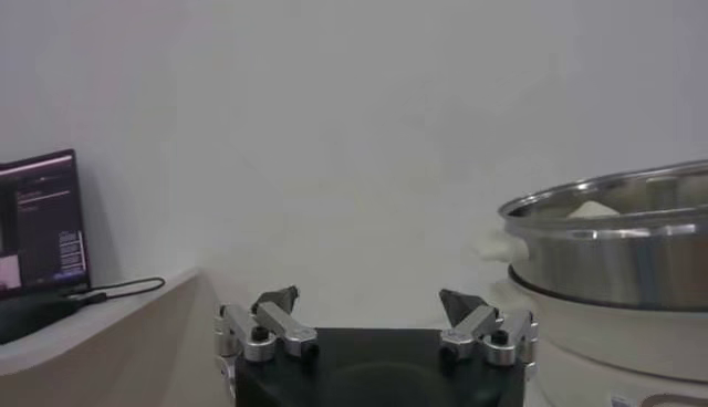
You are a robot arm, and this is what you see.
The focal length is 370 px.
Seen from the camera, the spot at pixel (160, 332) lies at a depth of 0.683m.
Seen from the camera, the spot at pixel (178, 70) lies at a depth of 0.668m.
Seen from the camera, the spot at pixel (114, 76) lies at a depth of 0.673m.
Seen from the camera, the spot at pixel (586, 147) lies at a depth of 0.645m.
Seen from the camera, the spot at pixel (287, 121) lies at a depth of 0.663m.
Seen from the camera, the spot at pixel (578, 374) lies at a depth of 0.326m.
